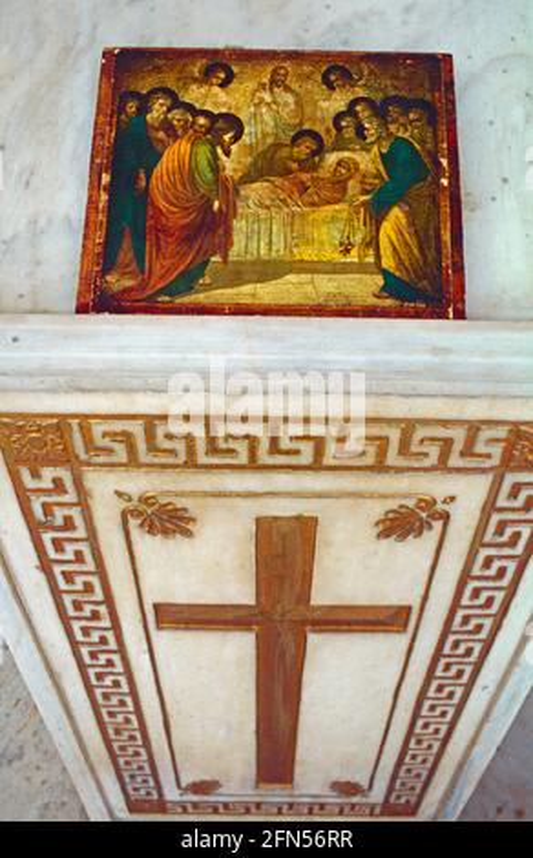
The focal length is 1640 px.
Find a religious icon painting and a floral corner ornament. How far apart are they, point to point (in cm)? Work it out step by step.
Religious icon painting: pixel (274, 187), depth ≈ 172.4 cm
Floral corner ornament: pixel (157, 515), depth ≈ 185.0 cm
Difference in the image plane ≈ 37.7 cm
Depth difference = 185.0 − 172.4 = 12.6 cm
Total distance = √(difference in the image plane² + depth difference²) = √(37.7² + 12.6²) = 39.7 cm
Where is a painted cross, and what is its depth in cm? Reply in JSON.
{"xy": [282, 632], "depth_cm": 206.5}
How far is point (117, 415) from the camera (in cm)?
170.8
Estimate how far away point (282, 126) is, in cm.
175.1
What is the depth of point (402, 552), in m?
1.92
